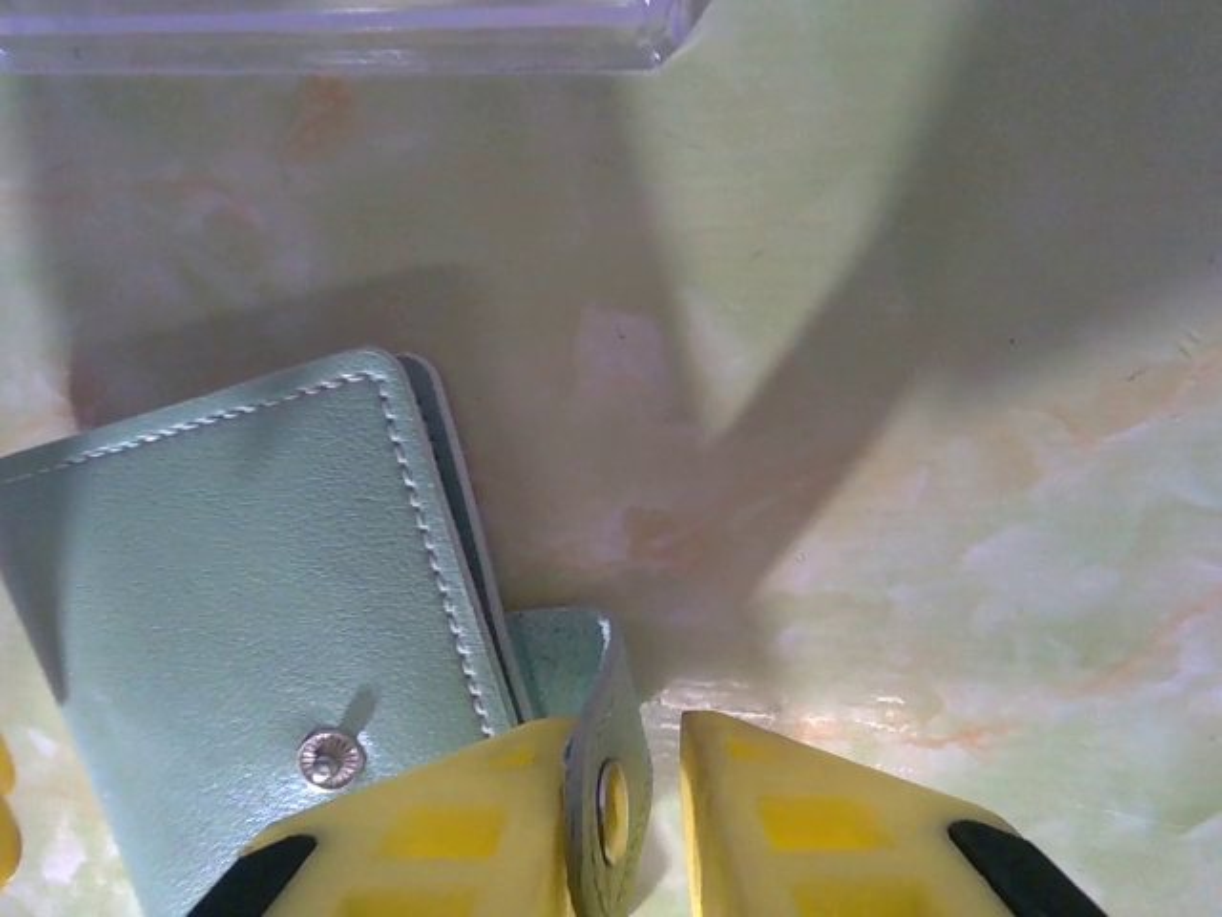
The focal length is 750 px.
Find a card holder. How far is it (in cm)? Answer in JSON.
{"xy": [249, 568], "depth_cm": 10.0}
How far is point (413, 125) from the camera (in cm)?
10.4
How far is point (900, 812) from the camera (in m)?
0.07
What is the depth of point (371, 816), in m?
0.07
